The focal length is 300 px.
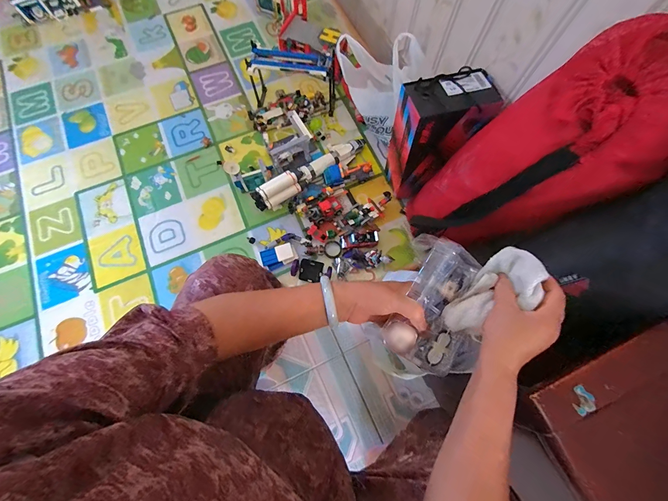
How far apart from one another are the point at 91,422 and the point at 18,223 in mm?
1146

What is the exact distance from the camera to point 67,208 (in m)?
0.952

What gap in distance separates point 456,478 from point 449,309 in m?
0.189

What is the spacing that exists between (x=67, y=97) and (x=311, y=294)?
1304 mm

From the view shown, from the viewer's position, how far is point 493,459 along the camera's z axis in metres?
0.313

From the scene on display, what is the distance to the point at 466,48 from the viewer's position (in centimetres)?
75.9

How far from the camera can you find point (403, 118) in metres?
0.753

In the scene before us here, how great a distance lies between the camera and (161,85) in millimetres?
1089

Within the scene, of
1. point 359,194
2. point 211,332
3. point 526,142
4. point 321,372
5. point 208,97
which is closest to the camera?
point 211,332

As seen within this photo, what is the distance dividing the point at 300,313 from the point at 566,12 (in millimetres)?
699

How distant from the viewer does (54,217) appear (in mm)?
941

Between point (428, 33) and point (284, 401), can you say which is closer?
point (284, 401)

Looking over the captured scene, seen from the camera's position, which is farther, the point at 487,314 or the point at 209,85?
the point at 209,85

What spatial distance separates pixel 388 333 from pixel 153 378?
0.277 m

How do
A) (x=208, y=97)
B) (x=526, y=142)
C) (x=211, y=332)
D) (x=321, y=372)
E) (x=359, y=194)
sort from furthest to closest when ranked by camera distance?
(x=208, y=97), (x=359, y=194), (x=321, y=372), (x=526, y=142), (x=211, y=332)

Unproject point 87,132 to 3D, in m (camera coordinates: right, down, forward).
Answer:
(-0.867, -0.417, 1.040)

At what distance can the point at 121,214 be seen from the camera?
94.8 cm

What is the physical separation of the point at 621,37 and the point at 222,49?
120.7cm

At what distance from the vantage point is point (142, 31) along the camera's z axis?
114.2 centimetres

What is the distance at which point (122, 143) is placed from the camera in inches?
40.22

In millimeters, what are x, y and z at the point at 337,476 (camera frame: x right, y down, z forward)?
(4, 306, 399)

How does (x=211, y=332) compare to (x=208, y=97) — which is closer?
(x=211, y=332)

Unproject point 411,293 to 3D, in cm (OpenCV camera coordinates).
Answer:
(10.5, 5.9, 40.3)
